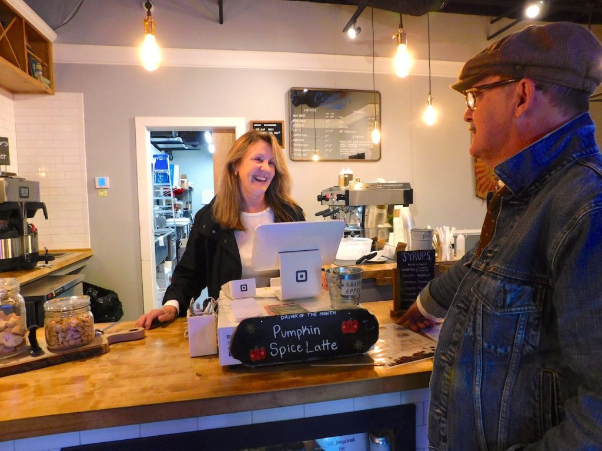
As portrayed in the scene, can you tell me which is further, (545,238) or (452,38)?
(452,38)

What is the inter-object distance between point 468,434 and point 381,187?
224 centimetres

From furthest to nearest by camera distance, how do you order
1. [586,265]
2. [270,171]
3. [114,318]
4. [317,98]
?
1. [317,98]
2. [114,318]
3. [270,171]
4. [586,265]

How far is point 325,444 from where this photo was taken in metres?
1.17

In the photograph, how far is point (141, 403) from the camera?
0.85m

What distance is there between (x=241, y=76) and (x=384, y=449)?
379cm

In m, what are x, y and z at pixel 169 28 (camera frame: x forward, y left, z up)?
(3.84, 1.36, 2.04)

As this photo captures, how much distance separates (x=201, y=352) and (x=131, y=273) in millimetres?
3155

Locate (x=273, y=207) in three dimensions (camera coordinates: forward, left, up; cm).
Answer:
(208, 16, 10)

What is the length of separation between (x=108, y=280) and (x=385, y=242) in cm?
286

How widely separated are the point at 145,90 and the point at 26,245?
77.3 inches

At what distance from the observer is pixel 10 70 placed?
2.99m

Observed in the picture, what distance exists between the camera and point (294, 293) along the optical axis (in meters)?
1.23

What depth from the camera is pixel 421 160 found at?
4.53m

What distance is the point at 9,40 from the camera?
3082 millimetres

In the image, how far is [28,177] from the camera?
365cm

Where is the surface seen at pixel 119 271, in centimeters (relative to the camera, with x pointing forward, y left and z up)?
(387, 190, -48)

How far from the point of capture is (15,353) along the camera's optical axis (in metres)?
1.07

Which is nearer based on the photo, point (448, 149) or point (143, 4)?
point (143, 4)

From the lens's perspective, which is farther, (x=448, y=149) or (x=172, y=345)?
(x=448, y=149)

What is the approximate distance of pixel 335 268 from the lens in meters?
1.21

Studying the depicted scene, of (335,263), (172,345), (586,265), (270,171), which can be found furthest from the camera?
(335,263)

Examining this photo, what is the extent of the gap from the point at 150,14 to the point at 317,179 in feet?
7.83
